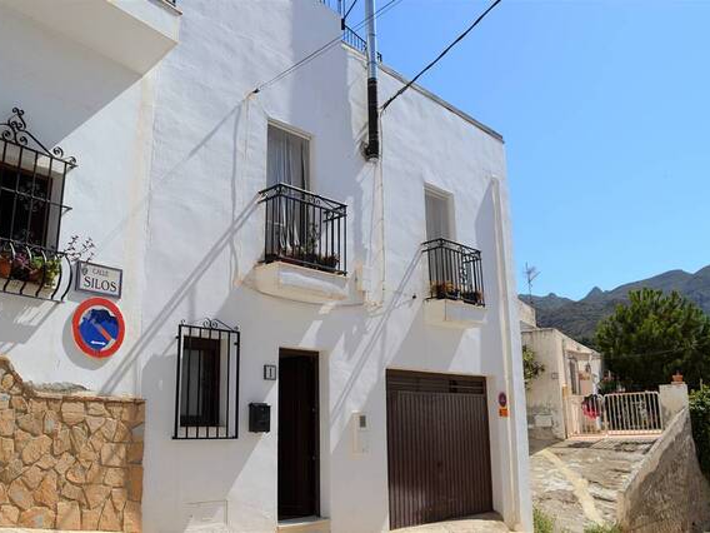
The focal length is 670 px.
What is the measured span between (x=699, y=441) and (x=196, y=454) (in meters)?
14.5

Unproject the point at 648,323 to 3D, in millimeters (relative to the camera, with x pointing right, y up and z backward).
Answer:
(13509, -2622, -31087)

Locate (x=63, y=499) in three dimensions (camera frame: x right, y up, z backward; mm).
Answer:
(-2495, -1992, -5669)

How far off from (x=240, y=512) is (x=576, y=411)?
13.3m

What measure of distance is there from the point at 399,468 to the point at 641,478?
23.4 feet

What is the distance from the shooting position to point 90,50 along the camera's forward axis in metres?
6.65

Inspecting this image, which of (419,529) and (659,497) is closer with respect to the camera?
(419,529)

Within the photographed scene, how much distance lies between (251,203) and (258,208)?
100 mm

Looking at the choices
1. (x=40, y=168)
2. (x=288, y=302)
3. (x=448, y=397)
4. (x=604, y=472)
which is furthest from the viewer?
(x=604, y=472)

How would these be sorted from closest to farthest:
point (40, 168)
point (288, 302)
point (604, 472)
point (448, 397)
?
point (40, 168) < point (288, 302) < point (448, 397) < point (604, 472)

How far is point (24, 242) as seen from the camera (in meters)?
5.75

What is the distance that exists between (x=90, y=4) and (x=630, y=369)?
30111mm

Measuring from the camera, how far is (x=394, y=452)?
9.12 metres

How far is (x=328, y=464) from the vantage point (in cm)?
808

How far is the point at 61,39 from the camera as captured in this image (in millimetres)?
6451

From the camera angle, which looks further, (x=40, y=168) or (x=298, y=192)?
(x=298, y=192)

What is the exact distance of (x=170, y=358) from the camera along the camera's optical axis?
676 cm

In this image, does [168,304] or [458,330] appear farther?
[458,330]

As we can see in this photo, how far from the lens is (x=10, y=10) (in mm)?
6059

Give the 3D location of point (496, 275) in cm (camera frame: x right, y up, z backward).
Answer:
(245, -16, -1160)

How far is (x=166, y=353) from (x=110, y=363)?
0.63 meters

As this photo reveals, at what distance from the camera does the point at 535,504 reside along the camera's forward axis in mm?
12393

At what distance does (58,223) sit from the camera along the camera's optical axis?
606cm
